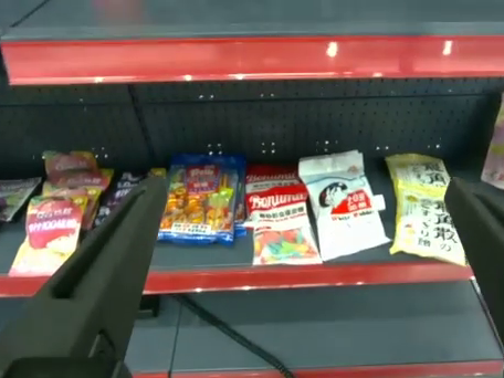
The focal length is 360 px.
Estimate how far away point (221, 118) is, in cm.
76.4
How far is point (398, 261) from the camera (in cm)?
66.9
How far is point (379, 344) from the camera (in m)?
0.965
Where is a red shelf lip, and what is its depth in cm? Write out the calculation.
Location: (329, 56)
Endpoints: (318, 36), (318, 77)
Size in pixels = 77 − 36 = 41 px
Physical size ≈ 3.9 cm
Distance from the camera = focal length × physical size / size in pixels = 360 × 3.9 / 41 = 34.2 cm
